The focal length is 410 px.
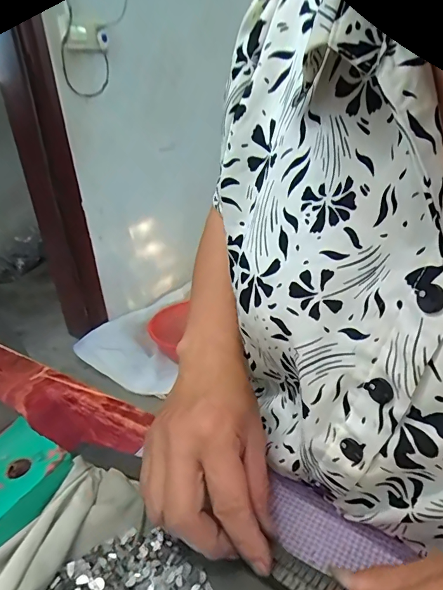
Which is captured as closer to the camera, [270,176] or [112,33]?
[270,176]

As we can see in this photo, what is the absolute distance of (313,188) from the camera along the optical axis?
0.220 meters

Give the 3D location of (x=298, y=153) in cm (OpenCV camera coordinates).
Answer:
(4.4, -8.0, 23.0)

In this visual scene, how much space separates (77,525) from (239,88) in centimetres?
29.6

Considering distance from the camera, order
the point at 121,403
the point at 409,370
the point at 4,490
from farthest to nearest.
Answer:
the point at 121,403, the point at 4,490, the point at 409,370

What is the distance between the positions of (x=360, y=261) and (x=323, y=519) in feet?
0.580

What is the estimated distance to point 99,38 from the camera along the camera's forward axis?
1322 millimetres

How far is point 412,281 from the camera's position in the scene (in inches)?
7.03

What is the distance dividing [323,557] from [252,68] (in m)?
0.307

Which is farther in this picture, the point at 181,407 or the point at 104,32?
the point at 104,32

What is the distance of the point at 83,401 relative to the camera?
387 mm

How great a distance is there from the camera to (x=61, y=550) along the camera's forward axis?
240 millimetres

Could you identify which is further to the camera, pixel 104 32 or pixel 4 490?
pixel 104 32

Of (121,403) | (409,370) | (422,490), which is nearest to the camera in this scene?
(409,370)

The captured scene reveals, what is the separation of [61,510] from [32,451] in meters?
0.042

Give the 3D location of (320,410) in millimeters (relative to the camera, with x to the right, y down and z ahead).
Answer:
(53, 62, 217)

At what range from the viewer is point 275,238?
23.9 cm

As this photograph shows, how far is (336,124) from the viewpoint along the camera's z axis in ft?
0.676

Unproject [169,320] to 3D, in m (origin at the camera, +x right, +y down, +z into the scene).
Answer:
(-0.208, 0.101, 1.632)

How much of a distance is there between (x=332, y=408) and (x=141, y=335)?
1.503m

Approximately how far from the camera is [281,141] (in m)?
0.238

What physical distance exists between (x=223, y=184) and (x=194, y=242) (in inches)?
72.66

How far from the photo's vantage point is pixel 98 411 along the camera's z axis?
376 mm
